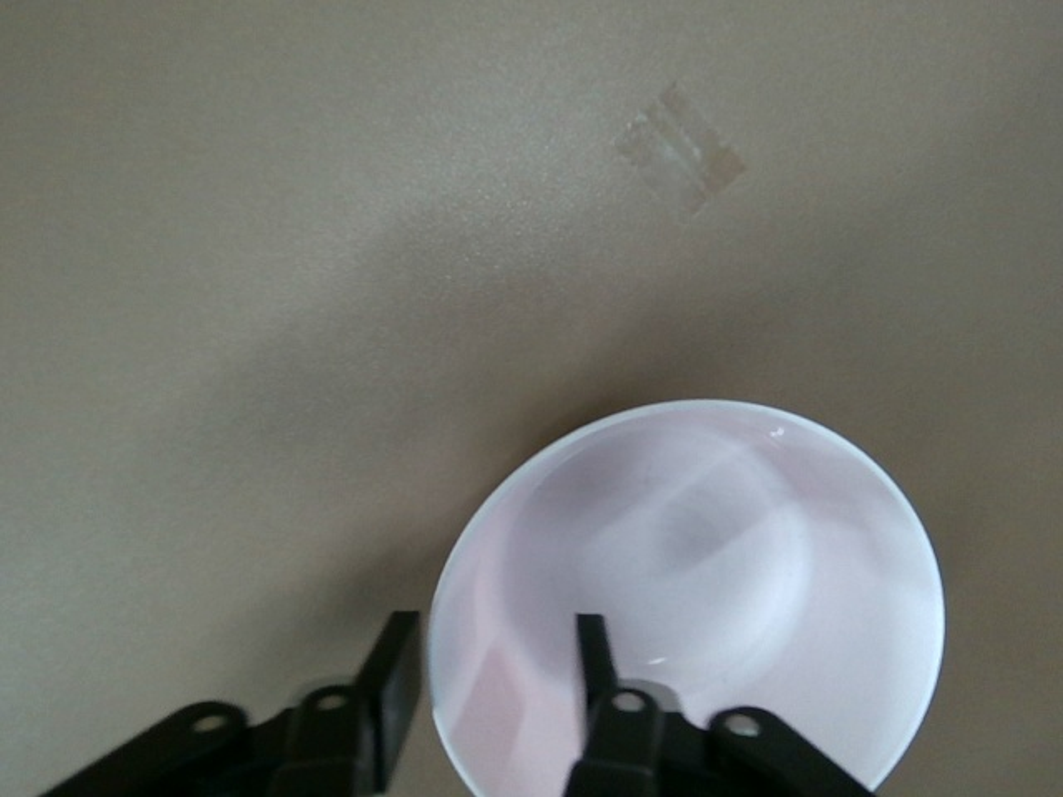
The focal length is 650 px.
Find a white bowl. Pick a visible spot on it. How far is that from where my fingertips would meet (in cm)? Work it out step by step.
Where the fingertips would meet: pixel (496, 648), depth ≈ 16.4 cm
White bowl: pixel (754, 563), depth ≈ 17.6 cm
Forward = object depth - fingertip depth = 17.6 - 16.4 = 1.2 cm
Right of the fingertips ≈ 7.0 cm
Down from the fingertips ≈ -1.9 cm
Distance = √(forward² + right² + down²) = √(1.2² + 7.0² + (-1.9)²) = 7.4 cm
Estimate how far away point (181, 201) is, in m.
0.159
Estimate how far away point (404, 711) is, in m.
0.146
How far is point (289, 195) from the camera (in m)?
0.160
